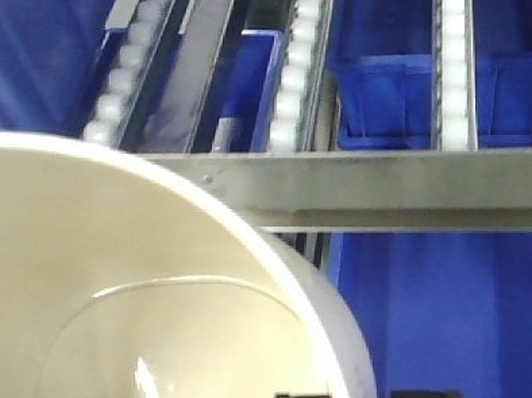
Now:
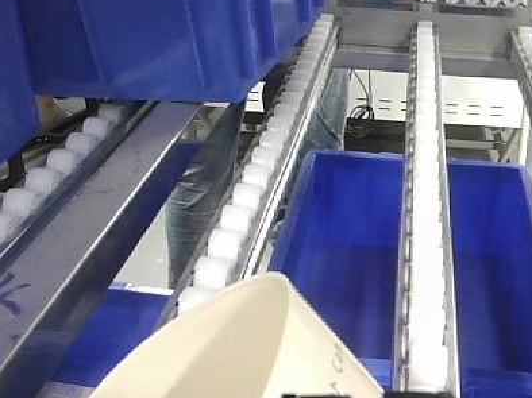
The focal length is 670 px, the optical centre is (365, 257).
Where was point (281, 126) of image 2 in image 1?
out of view
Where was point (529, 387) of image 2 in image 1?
out of view
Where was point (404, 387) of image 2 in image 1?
[439, 46]
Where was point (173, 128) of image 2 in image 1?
out of view
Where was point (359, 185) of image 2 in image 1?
out of view
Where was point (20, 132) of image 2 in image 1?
out of view
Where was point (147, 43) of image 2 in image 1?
out of view
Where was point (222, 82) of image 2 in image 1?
out of view
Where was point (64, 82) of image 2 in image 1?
out of view
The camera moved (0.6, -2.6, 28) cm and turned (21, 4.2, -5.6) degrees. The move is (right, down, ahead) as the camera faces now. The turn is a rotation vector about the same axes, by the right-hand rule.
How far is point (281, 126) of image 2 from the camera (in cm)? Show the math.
Match in image 1: out of view, so can't triangulate
Estimated depth ≈ 66.2 cm
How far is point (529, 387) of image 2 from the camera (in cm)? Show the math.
Match in image 1: out of view, so can't triangulate
Estimated depth ≈ 66.8 cm
